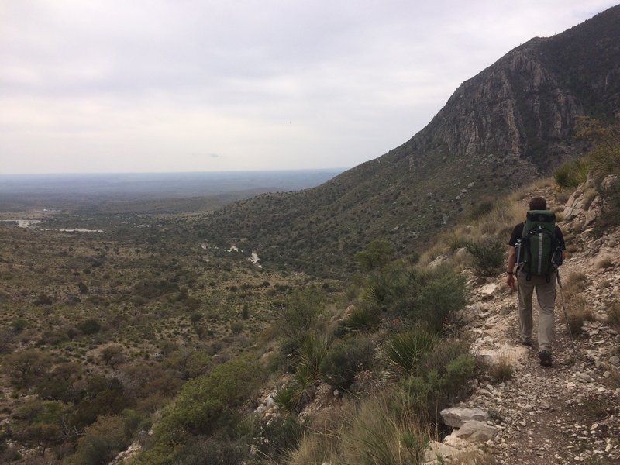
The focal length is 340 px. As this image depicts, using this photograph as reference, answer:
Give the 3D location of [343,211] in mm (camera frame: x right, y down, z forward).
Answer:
(5264, -3328, 53250)

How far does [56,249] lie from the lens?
50.7 metres

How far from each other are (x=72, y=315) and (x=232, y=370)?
25.0m

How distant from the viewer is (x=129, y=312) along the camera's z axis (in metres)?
30.1

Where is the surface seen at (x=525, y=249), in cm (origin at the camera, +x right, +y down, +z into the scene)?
(280, 23, 442)

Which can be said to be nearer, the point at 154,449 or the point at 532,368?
the point at 532,368

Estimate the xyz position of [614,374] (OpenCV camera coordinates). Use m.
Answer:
(2.95, 1.38, 3.30)

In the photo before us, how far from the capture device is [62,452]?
512 inches

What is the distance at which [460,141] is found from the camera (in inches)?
1908

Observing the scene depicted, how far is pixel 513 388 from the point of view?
363 cm

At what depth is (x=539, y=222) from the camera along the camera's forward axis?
437cm

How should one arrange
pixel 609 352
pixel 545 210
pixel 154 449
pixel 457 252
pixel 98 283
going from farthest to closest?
pixel 98 283
pixel 457 252
pixel 154 449
pixel 545 210
pixel 609 352

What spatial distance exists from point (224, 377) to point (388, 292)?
486 centimetres

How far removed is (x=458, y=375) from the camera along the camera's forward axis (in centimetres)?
370

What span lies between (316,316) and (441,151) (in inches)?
1838

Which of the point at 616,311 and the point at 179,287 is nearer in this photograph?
the point at 616,311

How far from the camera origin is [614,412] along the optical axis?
9.64ft

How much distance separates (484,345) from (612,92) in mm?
48980

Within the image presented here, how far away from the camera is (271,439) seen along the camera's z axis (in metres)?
4.52

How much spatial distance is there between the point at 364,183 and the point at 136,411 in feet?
160

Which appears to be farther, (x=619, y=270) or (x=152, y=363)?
(x=152, y=363)

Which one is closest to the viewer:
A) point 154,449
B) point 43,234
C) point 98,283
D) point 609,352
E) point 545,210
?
point 609,352

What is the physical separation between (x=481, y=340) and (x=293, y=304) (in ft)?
21.9
